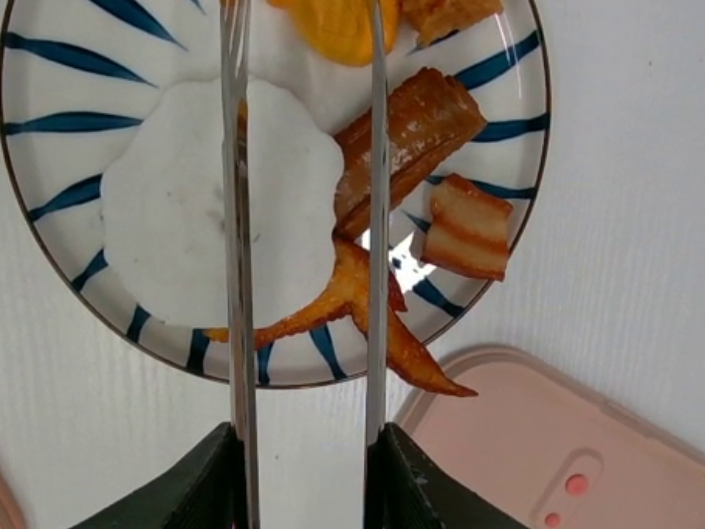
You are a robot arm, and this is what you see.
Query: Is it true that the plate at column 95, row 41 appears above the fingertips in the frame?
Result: yes
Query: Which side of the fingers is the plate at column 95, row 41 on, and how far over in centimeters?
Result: left: 7.7 cm
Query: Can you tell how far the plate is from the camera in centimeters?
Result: ~21.6 cm
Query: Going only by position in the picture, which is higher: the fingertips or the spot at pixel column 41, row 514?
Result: the fingertips
